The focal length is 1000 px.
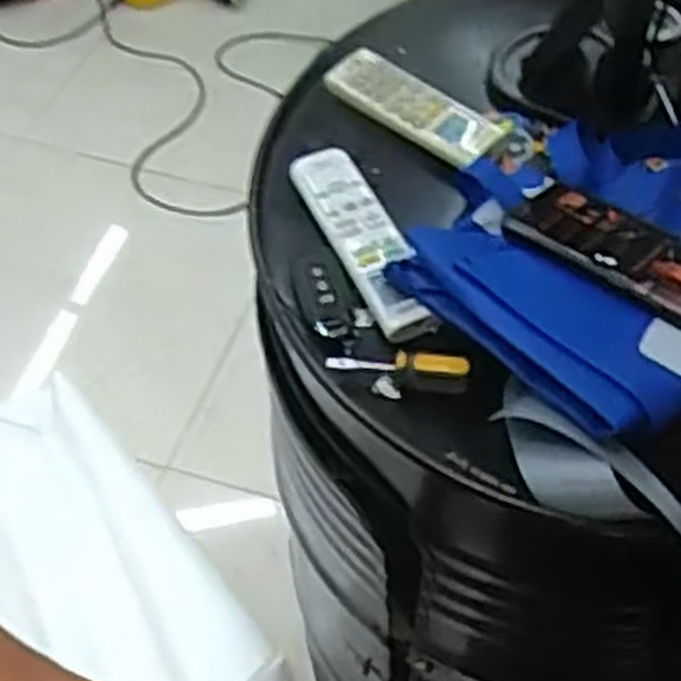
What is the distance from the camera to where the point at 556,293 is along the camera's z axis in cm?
63.5

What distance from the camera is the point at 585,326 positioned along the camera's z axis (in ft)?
2.001

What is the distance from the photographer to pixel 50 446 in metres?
1.774

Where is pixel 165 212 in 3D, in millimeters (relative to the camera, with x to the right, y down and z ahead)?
(-348, -257, 2035)

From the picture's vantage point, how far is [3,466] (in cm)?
179.9

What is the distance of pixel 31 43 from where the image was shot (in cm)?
239.1

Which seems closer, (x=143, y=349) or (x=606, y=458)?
(x=606, y=458)

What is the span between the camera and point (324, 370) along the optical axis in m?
0.660

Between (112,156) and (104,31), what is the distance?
0.415 meters

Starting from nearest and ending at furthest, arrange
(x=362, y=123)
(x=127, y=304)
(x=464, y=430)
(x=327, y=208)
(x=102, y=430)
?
(x=464, y=430) < (x=327, y=208) < (x=362, y=123) < (x=102, y=430) < (x=127, y=304)

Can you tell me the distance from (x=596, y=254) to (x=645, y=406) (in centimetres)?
12.9

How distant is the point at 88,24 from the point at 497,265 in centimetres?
192.2

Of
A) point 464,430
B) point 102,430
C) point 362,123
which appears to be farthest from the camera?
point 102,430

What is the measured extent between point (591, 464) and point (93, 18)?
2101 mm

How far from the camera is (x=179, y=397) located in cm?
180.8

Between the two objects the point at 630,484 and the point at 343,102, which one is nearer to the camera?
the point at 630,484

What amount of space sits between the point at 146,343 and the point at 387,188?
3.794 feet

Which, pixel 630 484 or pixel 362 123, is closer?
pixel 630 484

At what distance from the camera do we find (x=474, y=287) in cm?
63.4

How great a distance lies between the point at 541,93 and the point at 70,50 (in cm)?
178.5

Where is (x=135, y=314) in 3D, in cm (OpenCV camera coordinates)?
(-38.4, -5.0, 192.8)

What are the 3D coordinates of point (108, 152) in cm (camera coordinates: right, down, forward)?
(-48.3, -39.6, 213.5)

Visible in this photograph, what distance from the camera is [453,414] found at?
646 millimetres
